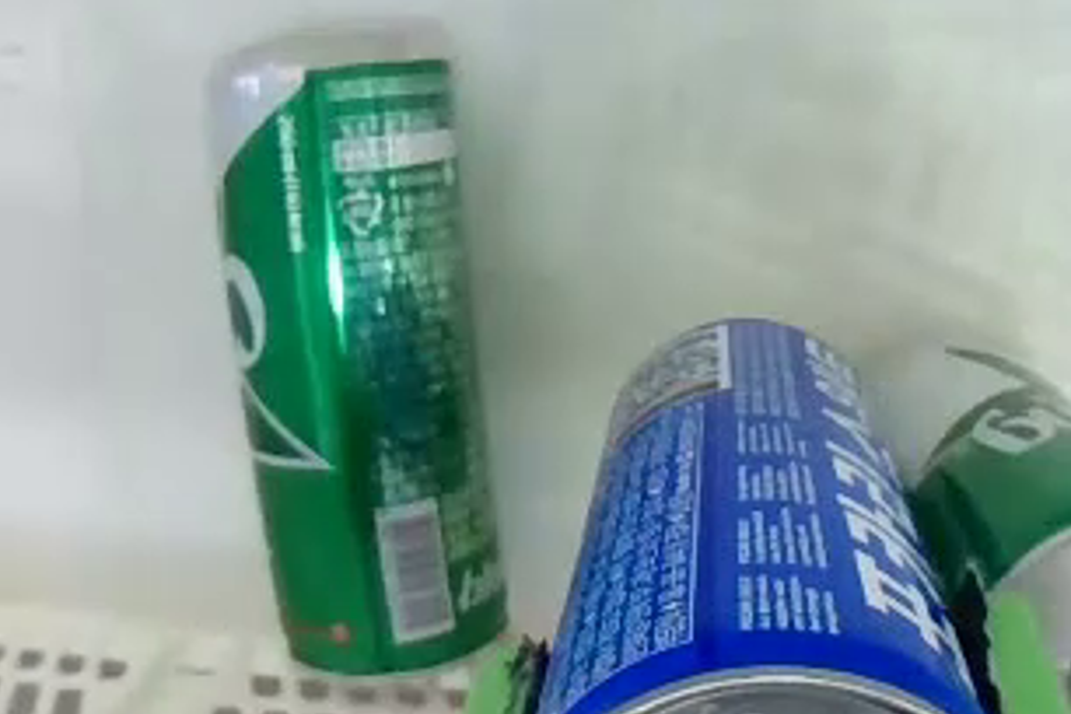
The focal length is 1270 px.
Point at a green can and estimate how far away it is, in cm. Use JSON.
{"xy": [355, 372], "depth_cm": 24.1}
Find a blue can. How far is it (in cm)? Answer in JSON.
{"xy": [778, 635], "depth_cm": 10.5}
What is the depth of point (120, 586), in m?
0.29
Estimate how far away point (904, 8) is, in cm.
29.0
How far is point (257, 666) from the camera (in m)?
0.28
